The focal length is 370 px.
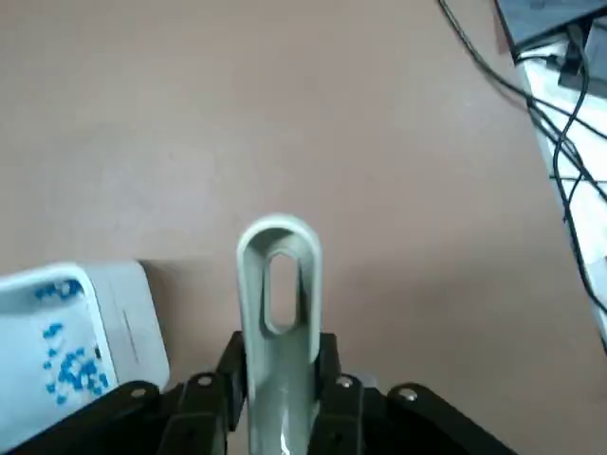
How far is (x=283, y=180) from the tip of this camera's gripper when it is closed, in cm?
27.1

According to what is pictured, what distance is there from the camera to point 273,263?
40.3 cm

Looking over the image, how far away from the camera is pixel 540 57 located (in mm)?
411

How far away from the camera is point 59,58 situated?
39.8cm

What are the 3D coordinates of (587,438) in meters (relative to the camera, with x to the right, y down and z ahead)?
(0.319, 0.232, 0.413)

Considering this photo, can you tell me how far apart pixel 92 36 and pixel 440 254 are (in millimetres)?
452

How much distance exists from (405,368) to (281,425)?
30.1 cm

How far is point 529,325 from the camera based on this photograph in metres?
0.412

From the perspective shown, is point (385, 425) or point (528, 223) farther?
point (528, 223)

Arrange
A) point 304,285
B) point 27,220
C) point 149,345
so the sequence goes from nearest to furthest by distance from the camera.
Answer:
point 304,285
point 149,345
point 27,220

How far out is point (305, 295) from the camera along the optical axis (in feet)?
0.467

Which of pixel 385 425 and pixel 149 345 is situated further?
pixel 149 345

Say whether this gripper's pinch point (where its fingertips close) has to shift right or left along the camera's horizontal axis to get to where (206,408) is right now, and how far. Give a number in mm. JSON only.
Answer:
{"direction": "left", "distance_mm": 18}

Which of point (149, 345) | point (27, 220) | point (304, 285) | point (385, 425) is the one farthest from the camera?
point (27, 220)

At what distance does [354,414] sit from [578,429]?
18.63 inches

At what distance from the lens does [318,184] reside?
0.405 m

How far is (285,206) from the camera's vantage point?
40.4 cm

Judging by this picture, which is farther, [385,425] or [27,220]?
[27,220]

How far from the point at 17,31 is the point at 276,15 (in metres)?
0.280

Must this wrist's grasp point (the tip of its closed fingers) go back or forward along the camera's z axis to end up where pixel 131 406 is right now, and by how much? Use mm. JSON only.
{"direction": "back", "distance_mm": 58}

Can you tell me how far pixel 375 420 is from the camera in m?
0.099

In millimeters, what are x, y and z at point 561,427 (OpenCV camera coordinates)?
(290, 220, 413)

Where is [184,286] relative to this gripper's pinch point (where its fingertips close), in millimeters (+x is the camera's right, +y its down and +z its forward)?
(-124, 8, 246)

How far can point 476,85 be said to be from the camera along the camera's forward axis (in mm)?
410

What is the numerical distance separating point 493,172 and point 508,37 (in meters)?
0.149

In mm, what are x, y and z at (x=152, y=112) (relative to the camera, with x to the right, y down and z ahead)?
(-167, -132, 400)

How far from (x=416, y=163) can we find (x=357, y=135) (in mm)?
74
